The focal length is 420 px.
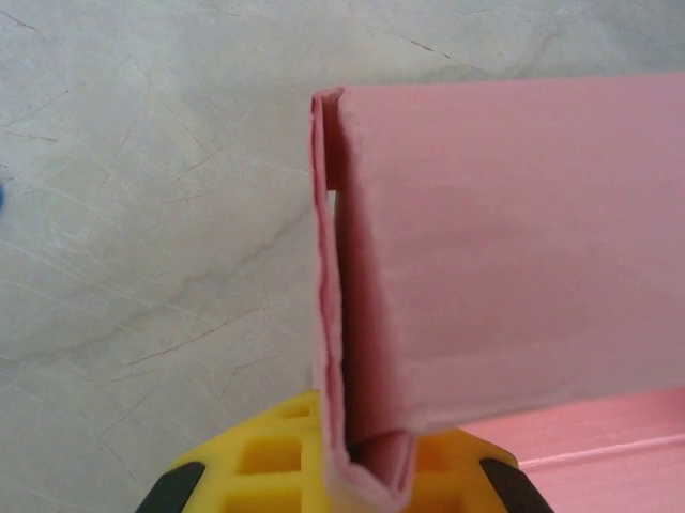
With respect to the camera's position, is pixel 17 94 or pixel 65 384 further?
pixel 17 94

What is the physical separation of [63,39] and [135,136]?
0.158ft

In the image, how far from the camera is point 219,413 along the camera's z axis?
4.95 inches

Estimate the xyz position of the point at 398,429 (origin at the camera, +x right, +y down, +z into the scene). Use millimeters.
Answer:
(11, 29, 72)

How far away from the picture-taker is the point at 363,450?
0.07 meters

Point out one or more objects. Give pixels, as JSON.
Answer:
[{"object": "doubled-over side wall", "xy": [503, 246]}]

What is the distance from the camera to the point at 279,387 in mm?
130

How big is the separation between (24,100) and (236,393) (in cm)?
12.4

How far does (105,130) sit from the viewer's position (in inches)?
5.71

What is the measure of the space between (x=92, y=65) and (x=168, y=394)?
0.394ft

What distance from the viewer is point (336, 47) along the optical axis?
0.17m

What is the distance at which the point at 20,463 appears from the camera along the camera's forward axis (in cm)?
11.5

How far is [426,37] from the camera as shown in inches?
6.95

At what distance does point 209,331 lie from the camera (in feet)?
0.43

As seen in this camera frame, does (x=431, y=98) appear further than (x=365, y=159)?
Yes

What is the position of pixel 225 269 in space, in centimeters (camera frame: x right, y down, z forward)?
(-3.6, 0.4, 13.8)

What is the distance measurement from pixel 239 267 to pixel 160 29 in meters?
0.10
